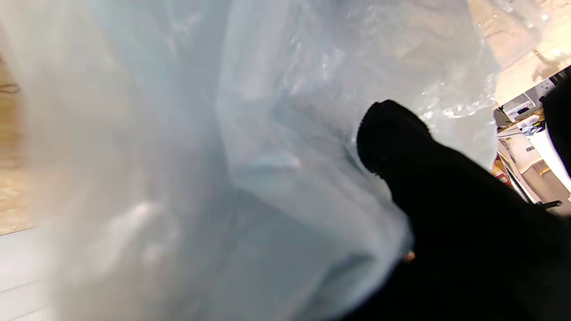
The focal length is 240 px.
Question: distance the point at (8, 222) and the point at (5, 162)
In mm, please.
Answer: About 101 mm.

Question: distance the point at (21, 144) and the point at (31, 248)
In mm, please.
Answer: About 176 mm.

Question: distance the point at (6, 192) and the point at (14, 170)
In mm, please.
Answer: About 32 mm.

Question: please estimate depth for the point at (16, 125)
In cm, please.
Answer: About 12.3 cm.

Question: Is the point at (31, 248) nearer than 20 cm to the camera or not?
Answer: No.

